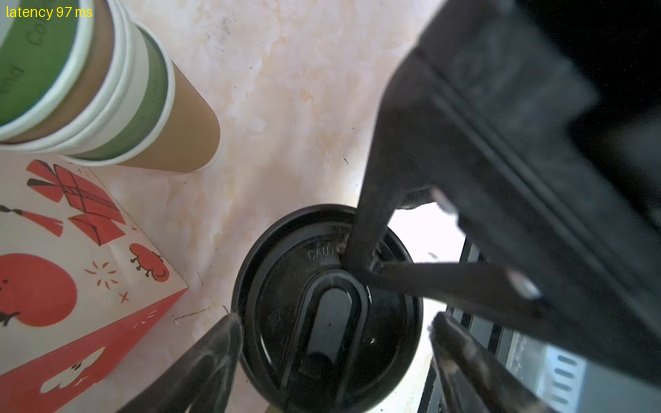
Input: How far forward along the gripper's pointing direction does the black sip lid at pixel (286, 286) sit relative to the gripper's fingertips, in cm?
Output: 2.0
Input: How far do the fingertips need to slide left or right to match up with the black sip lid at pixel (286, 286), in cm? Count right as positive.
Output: -2.2
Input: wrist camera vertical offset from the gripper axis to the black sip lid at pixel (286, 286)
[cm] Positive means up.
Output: 0.2
